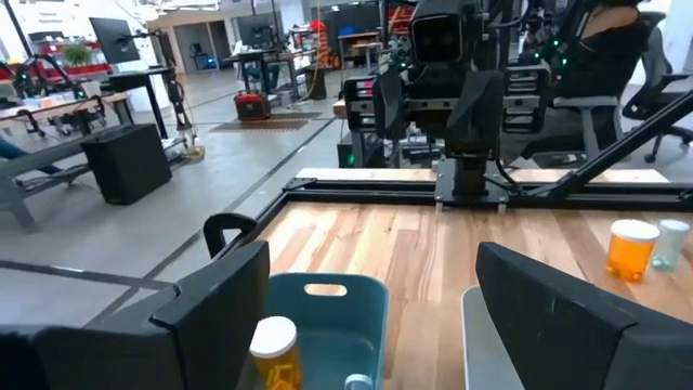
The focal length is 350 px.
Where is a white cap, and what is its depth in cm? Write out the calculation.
Position in the image: (275, 335)
Edge pixels: (273, 316), (273, 358)
Size in pixels = 358 - 316 = 42 px
Real size ≈ 4.0 cm
Depth = focal length × real size / size in pixels = 350 × 4.0 / 42 = 33.3 cm
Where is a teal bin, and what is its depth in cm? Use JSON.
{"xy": [340, 323], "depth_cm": 39.8}
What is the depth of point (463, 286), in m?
0.463
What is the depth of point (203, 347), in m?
0.067
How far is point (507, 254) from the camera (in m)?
0.094
